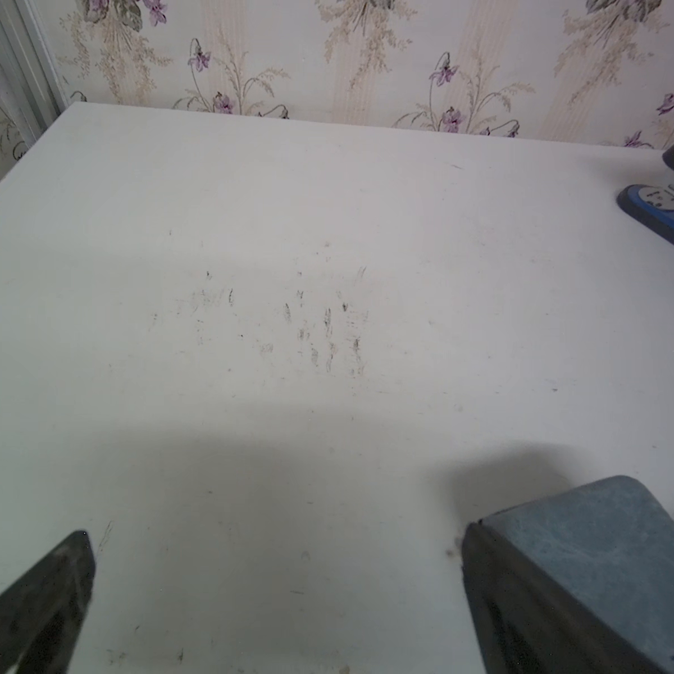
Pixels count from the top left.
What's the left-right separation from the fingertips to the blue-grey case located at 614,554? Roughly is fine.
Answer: Right by 0.12m
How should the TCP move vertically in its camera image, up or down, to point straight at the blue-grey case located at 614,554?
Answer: Down
